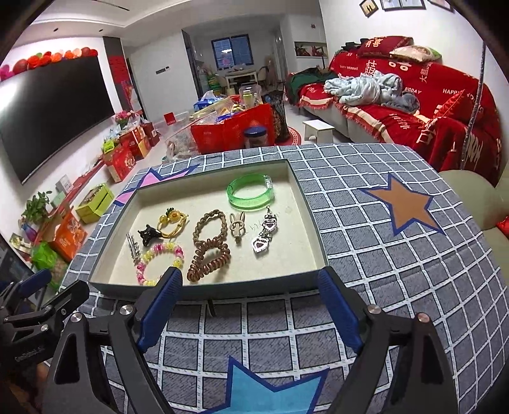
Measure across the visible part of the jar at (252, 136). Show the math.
True size ≈ 8.8 cm
Endpoints: (244, 138), (267, 135)
Size in the image = sqrt((267 - 244)^2 + (138 - 135)^2) = 23 px
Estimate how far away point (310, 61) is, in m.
3.244
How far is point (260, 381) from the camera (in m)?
0.124
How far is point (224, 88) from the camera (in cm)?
493.2
